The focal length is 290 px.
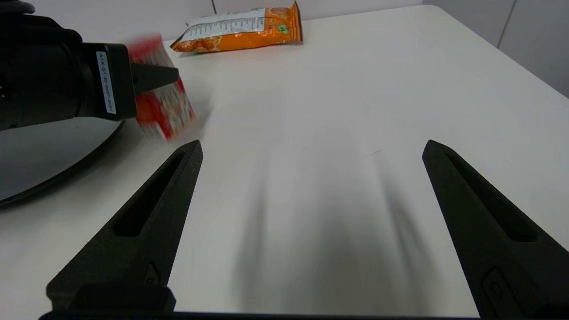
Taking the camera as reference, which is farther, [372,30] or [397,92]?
[372,30]

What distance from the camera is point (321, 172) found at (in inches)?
9.71

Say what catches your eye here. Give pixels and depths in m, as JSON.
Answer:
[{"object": "milk", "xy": [166, 104], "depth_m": 0.263}]

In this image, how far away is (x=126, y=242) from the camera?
7.8 centimetres

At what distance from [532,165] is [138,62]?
0.33 m

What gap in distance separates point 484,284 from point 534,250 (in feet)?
0.06

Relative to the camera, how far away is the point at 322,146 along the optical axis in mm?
270

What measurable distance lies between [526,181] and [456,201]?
161 millimetres

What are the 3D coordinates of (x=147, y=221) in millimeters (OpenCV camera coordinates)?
(-41, 18, 86)

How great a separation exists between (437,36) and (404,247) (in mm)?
355

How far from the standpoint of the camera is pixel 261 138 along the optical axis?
0.29 meters

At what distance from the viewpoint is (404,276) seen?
0.18m

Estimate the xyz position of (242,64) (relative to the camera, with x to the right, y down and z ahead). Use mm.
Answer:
(-63, -142, 418)

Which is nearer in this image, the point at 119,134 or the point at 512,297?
the point at 512,297

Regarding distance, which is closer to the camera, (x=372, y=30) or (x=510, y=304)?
(x=510, y=304)

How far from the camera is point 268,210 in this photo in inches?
8.83

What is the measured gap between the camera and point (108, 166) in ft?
0.93

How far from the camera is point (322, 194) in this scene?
9.06 inches
